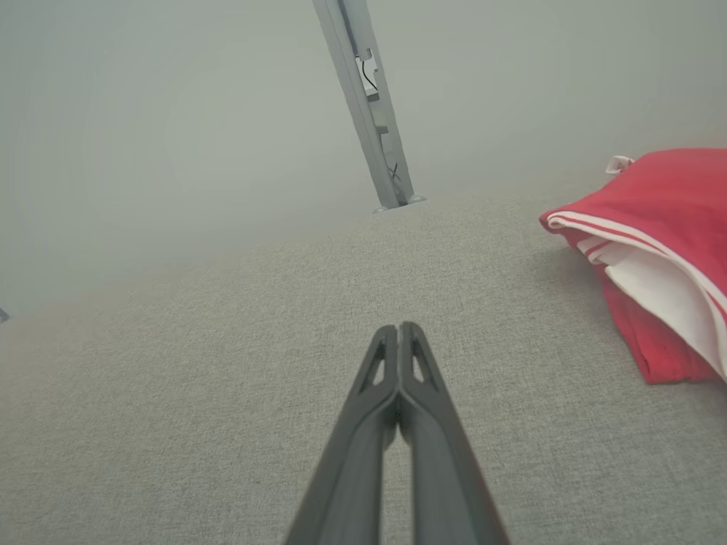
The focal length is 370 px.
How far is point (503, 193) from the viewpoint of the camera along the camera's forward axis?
0.40 metres

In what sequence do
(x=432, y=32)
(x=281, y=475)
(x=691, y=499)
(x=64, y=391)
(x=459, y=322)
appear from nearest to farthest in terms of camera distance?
(x=691, y=499) < (x=281, y=475) < (x=459, y=322) < (x=64, y=391) < (x=432, y=32)

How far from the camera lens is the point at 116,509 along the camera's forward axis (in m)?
0.23

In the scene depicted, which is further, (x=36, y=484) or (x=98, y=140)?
(x=98, y=140)

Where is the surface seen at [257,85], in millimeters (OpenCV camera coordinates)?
(-179, -314, 669)

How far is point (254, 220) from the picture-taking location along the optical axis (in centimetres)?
80.0

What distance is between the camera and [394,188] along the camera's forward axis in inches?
29.96

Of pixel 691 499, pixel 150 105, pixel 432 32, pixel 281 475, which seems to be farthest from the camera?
pixel 150 105

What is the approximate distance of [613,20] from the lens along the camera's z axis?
0.56m

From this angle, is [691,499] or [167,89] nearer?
[691,499]

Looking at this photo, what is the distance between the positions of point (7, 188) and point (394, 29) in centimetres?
80.8

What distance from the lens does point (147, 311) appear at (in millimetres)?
433

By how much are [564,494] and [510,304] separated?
0.13m

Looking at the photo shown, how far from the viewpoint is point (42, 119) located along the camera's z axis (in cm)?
71.4

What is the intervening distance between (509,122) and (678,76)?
284mm

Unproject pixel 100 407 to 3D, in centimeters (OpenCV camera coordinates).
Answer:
(-21.8, 11.2, 31.4)

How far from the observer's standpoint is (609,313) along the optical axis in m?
0.22

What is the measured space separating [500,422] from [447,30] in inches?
24.47

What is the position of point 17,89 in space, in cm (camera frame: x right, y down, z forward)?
(-59.8, -31.6, 68.9)

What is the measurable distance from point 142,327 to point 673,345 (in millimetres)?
454

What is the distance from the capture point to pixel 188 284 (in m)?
0.46

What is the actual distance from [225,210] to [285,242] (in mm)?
377
